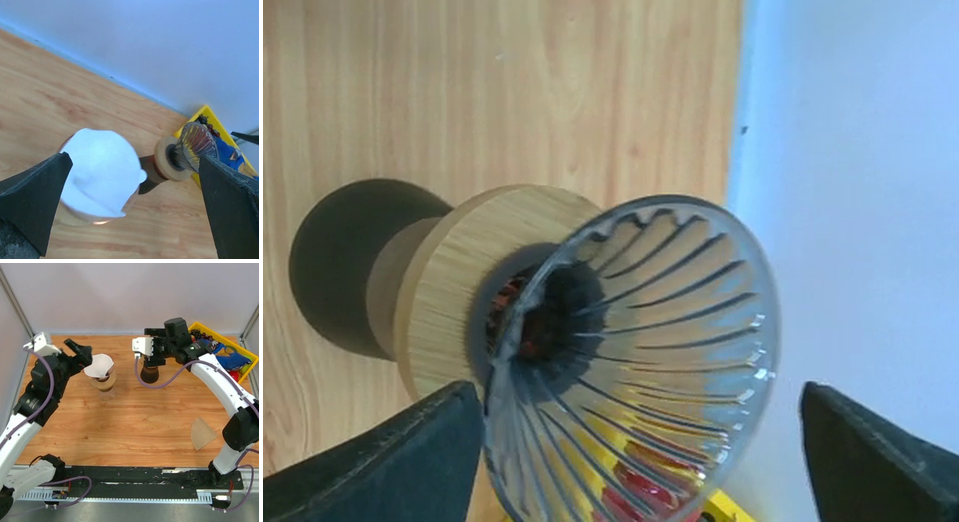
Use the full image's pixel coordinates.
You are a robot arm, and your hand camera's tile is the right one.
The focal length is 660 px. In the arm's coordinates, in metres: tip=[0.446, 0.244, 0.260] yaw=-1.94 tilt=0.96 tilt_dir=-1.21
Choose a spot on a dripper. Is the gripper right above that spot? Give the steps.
Dripper: at (664, 314)
Going straight down, the gripper lands at: (425, 324)
Error right in the image ≈ 0.073 m
Error up in the image ≈ -0.006 m
Image right, in the arm's axes = (cos(yaw), sin(yaw)) = (cos(-1.94), sin(-1.94)) = (-0.361, -0.933)
Image up, in the arm's axes = (-sin(yaw), cos(yaw)) = (0.933, -0.361)
Move = error right · image right + error up · image up = 0.073 · (-0.361, -0.933) + (-0.006) · (0.933, -0.361) = (-0.032, -0.066) m
Goal = tip + move = (0.446, 0.244) + (-0.032, -0.066) = (0.414, 0.178) m
Length of the move = √((-0.032)² + (-0.066)²) = 0.073 m
Lined up (within 0.02 m)? 0.073 ≥ 0.02, so no
